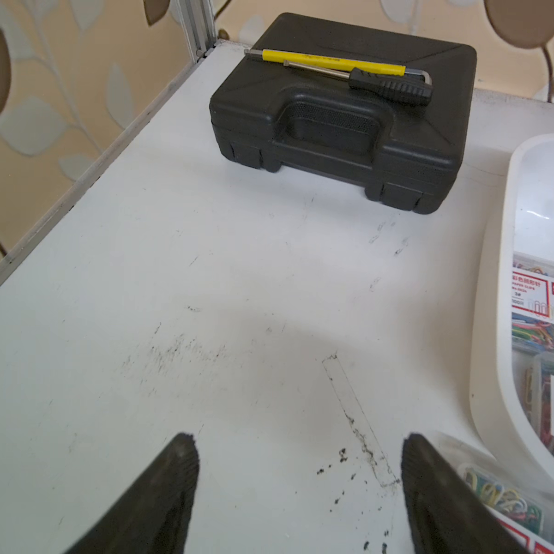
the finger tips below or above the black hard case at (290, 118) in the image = below
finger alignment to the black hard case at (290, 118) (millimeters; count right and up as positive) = (-9, +81)
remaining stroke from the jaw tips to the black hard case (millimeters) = 265
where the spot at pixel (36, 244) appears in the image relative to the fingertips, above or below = above
